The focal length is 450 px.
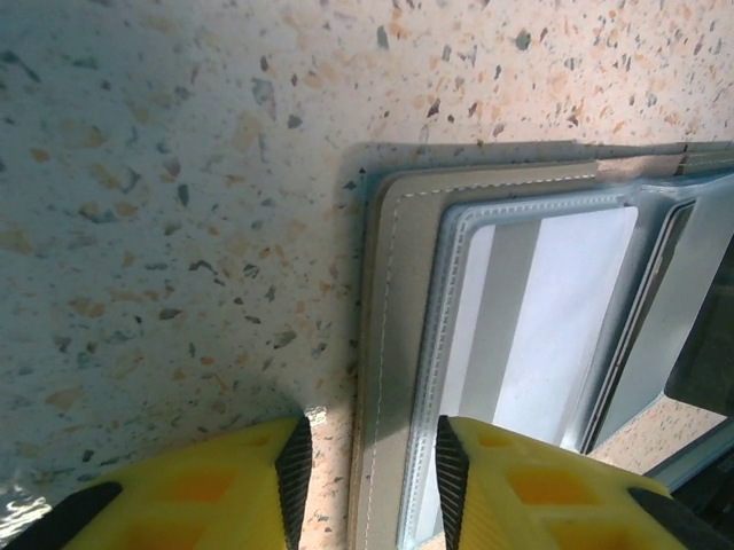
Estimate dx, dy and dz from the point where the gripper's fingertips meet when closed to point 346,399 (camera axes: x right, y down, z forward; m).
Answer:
(-0.006, -0.008, 0.002)

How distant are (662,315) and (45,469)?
0.160 metres

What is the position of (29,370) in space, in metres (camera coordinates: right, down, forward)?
(-0.047, 0.013, 0.061)

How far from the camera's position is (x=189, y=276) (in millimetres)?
67

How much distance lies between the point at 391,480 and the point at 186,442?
4.8cm

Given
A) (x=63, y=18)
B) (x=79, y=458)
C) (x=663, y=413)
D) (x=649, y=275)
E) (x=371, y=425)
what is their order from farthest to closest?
1. (x=663, y=413)
2. (x=649, y=275)
3. (x=371, y=425)
4. (x=79, y=458)
5. (x=63, y=18)

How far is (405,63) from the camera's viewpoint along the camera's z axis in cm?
7.2

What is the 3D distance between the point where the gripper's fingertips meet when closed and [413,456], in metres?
0.014

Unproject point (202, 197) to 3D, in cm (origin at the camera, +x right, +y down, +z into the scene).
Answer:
(-2.4, -1.1, 6.4)

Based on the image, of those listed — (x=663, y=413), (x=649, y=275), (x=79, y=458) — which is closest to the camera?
(x=79, y=458)

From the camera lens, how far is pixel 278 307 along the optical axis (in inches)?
3.06

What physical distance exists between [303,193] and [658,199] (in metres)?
0.091

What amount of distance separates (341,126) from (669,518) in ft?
0.228

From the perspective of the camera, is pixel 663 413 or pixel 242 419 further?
pixel 663 413

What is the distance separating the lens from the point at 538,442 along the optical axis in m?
0.075

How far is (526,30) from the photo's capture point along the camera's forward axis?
0.082 m

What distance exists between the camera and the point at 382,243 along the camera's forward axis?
0.253 feet

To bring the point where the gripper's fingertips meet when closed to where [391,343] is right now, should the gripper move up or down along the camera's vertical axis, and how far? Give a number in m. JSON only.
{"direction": "up", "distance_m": 0.021}

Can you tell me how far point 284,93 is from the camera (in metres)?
0.064

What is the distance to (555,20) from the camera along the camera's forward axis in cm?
8.4

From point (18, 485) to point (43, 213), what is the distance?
0.139ft

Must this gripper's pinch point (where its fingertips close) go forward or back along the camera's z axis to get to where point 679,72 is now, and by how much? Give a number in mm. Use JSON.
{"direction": "forward", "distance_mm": 18}

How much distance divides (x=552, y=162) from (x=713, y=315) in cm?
11.2

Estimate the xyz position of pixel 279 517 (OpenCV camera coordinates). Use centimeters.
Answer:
(-1.3, 3.7, 6.8)

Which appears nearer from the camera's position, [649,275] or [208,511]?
[208,511]

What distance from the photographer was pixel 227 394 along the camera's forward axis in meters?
0.079

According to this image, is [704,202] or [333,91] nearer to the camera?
[333,91]
